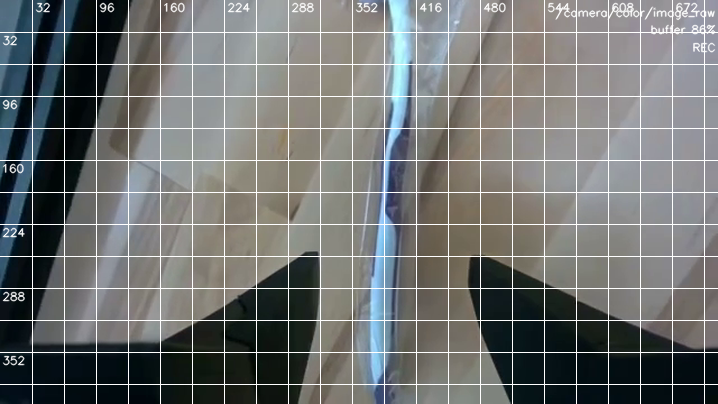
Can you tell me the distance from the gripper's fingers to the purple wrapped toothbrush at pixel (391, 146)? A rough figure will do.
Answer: about 4 cm
